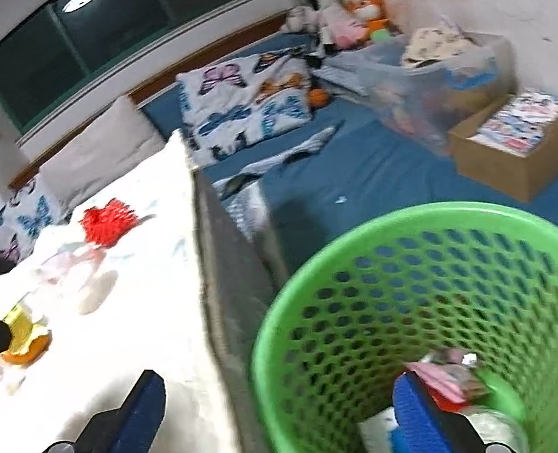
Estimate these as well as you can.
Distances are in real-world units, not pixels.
- Distance from point (522, 251) to point (188, 52)? Tell me briefly.
- My estimate is 2.35 meters.
- Which has the larger depth value, point (173, 127) or point (188, 52)? Tell me briefly.
- Point (188, 52), I'd say.
- Between point (169, 120) and point (311, 275), which is at greater depth? Tell me briefly.
- The more distant is point (169, 120).
- If I'm looking through this camera, how far away is point (522, 251)? Tell me briefly.
- About 0.27 meters from the camera.
- Estimate, in the real 3D scene, the distance from point (169, 120) to point (350, 98). Tell me briefly.
- Just about 0.82 meters.
- What's the range from the camera to point (323, 69)? Tell me briefly.
- Estimated at 1.52 meters.
